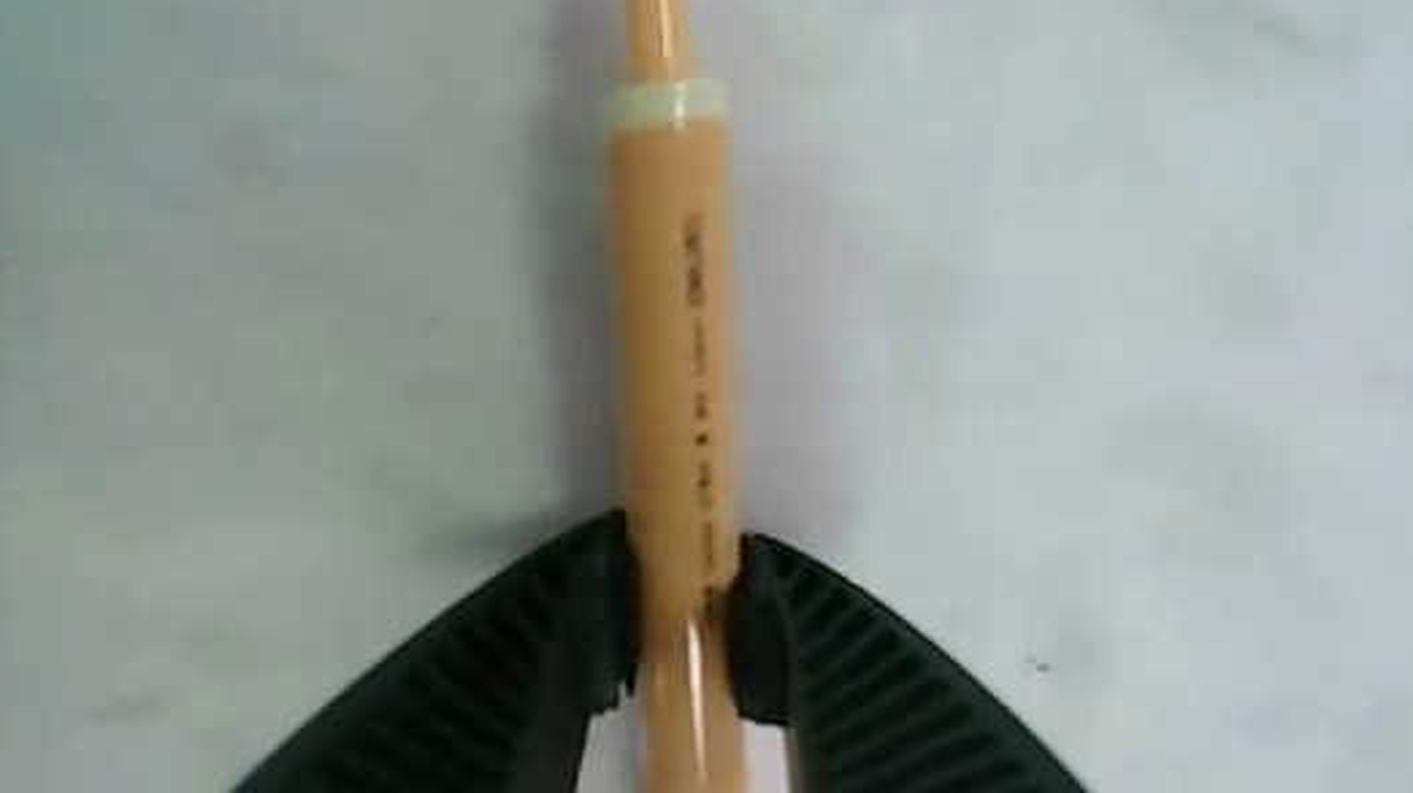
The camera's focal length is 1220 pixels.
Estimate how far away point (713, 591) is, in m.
0.12
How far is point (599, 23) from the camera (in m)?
0.12
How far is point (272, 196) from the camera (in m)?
0.12
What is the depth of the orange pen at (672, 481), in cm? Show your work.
Actual span ≈ 1.2 cm
Edge pixels: (623, 483), (734, 479)
Span in the image = √((734 - 623)² + (483 - 479)²) = 111 px
Depth = focal length · actual span / span in the image = 1220 · 1.2 / 111 = 13.2 cm
